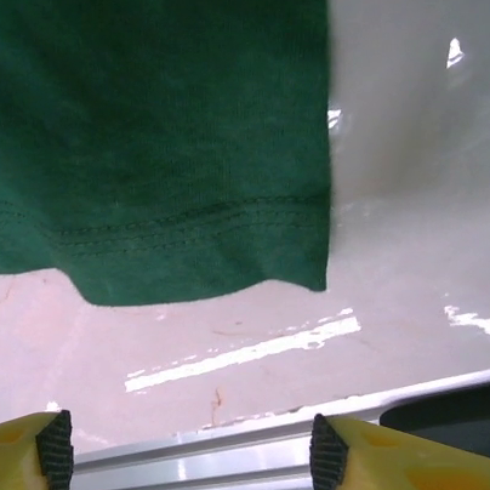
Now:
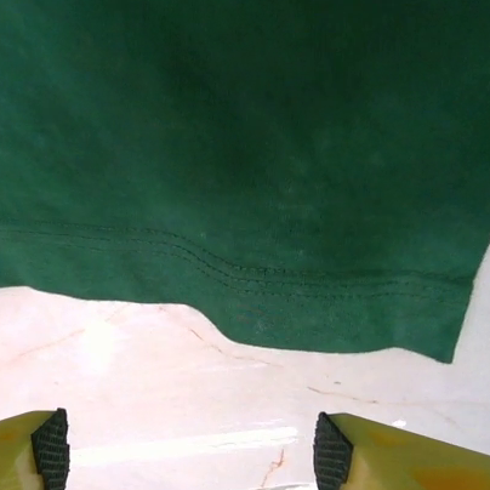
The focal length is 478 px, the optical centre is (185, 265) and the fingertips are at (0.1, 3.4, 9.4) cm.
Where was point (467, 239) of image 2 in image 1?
[304, 151]
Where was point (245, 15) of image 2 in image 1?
out of view
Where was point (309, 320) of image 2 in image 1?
[156, 273]
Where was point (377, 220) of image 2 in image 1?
[198, 150]
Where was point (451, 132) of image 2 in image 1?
[236, 31]
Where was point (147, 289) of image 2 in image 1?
[13, 259]
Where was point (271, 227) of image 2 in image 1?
[71, 186]
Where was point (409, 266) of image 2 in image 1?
[252, 193]
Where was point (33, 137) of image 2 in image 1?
out of view
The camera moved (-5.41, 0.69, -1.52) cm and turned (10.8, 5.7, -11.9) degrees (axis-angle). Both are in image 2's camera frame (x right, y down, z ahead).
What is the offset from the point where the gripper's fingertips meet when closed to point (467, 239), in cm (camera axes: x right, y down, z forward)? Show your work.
Match in image 1: (304, 151)
Lens distortion: small
Without the rotation = (304, 151) rotated by (-10.8, -5.7, 11.9) degrees = (264, 265)
Disparity in x = 264 - 467 = -203 px
Pixels from centre = 264 - 185 = 79 px
Depth = (focal length × move right - pixels from centre × move ahead) / disparity = (478 × (-5.41) - 79 × (-1.52)) / (-203) = (-2585.98 - (-120.08)) / (-203) = -2465.9 / (-203) = 12.1 cm
Right of the camera = (x - centre x) × depth / focal length = (467 - 185) × 12.1 / 478 = 7.1 cm
Down from the camera = (y - centre y) × depth / focal length = (239 - 265) × 12.1 / 478 = -0.7 cm
From the fingertips = (right, down, depth) - fingertips = (7.1, -0.7, 12.1) - (0.1, 3.4, 9.4) = (7.0, -4.1, 2.7) cm
Between the fingers? no
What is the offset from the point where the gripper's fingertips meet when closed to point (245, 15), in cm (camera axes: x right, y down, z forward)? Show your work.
Match in image 1: out of view, so can't triangulate
Estimated depth ≈ 10.6 cm
Right of the camera = (x - centre x) × depth / focal length = (245 - 185) × 10.6 / 478 = 1.3 cm
Down from the camera = (y - centre y) × depth / focal length = (15 - 265) × 10.6 / 478 = -5.5 cm
From the fingertips = (right, down, depth) - fingertips = (1.3, -5.5, 10.6) - (0.1, 3.4, 9.4) = (1.2, -8.9, 1.2) cm
Between the fingers? no
